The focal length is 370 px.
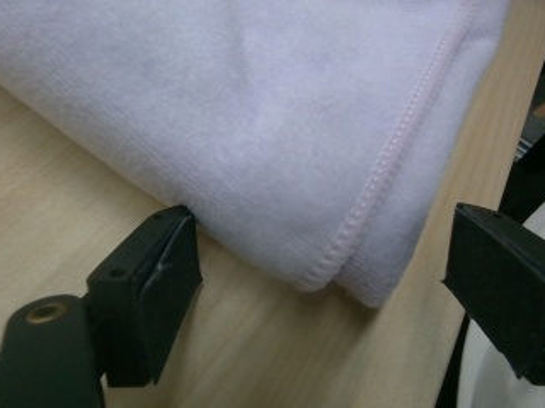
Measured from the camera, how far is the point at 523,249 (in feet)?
0.234

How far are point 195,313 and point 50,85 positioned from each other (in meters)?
0.067

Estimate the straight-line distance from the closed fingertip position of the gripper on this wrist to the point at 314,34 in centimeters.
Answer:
6.4

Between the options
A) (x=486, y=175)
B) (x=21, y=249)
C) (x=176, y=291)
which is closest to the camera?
(x=176, y=291)

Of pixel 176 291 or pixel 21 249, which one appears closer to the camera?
pixel 176 291

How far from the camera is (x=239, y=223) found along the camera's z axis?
0.285 ft

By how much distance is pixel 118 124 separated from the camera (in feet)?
0.286

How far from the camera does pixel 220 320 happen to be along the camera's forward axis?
0.340 ft

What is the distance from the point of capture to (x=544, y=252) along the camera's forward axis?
7.0 cm

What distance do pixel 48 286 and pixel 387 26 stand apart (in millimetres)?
144

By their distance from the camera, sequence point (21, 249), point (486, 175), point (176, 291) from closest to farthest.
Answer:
point (176, 291), point (21, 249), point (486, 175)

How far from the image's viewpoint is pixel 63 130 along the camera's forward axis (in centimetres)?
10.0

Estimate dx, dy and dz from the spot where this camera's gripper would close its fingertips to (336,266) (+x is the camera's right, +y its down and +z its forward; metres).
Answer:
(0.000, 0.008, -0.025)

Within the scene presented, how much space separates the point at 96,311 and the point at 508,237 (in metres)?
0.081

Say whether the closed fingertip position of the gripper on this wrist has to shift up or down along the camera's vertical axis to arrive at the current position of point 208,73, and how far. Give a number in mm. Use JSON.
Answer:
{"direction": "up", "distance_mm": 39}

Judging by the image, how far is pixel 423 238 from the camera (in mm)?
133

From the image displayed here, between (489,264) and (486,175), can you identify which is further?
(486,175)

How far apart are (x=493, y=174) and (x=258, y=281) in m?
0.115

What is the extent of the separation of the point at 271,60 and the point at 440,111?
6.3 centimetres

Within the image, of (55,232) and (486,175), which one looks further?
(486,175)

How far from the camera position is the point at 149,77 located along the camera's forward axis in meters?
0.089

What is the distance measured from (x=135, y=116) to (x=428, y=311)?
0.107 m

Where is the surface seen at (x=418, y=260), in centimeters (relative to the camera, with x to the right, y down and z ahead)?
(5.2, 2.0, 12.8)

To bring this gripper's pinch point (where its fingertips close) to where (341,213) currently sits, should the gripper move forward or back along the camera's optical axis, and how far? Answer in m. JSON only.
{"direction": "back", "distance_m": 0.024}

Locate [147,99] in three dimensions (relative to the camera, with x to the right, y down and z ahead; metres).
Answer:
(-0.029, -0.025, 0.088)

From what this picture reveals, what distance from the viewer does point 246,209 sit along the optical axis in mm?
86

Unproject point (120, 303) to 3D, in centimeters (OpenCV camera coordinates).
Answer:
(-2.5, 1.6, 6.1)
